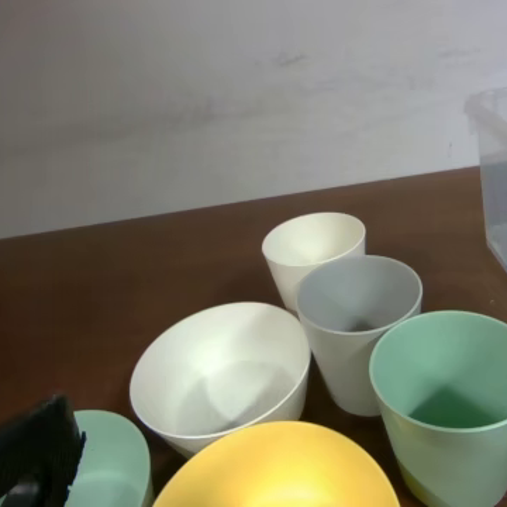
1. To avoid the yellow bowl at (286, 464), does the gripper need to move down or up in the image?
Up
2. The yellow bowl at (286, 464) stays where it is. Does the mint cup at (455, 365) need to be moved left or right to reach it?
Left
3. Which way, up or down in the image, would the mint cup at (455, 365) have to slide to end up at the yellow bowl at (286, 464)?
Down
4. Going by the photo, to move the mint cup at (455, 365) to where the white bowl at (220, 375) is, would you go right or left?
Left
